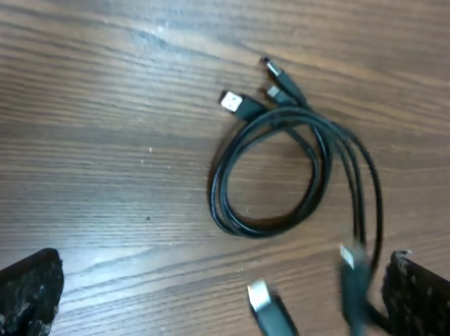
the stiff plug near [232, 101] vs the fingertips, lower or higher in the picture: Higher
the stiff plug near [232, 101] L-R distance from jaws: Right 0.4 centimeters
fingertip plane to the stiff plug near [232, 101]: 16.5 centimeters
